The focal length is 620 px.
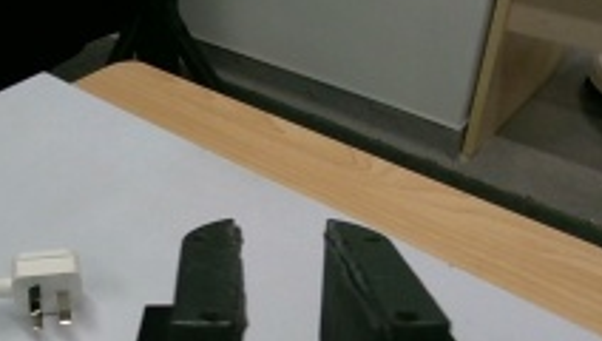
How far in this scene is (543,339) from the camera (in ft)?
1.073

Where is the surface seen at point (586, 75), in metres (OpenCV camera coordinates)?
(0.787, -0.259, 1.862)

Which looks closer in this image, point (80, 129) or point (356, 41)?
point (80, 129)

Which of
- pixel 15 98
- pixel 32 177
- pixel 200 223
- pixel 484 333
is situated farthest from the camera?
pixel 15 98

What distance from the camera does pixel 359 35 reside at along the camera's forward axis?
1562 millimetres

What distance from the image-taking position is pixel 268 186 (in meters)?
0.426

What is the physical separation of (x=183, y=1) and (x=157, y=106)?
1384 mm

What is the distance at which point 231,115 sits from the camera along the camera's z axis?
540 mm

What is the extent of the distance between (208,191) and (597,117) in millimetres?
1572

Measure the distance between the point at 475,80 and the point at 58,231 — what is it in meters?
1.238

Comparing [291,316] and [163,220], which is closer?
[291,316]

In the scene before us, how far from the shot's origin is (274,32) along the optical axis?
1.704 metres

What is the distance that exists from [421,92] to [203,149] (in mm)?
1152

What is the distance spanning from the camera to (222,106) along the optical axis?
0.552 metres

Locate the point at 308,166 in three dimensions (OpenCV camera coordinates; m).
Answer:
(0.004, -0.003, 0.479)

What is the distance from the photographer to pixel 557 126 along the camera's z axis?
66.95 inches

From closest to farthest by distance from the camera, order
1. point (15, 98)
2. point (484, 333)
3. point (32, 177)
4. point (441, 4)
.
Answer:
1. point (484, 333)
2. point (32, 177)
3. point (15, 98)
4. point (441, 4)

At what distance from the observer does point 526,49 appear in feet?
5.251

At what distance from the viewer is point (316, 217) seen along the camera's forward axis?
399mm

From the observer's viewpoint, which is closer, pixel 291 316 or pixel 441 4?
pixel 291 316

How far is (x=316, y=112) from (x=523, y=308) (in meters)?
1.366

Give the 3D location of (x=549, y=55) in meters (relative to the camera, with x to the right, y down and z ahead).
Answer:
(0.657, -0.302, 1.784)

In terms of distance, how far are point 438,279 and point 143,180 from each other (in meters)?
0.207
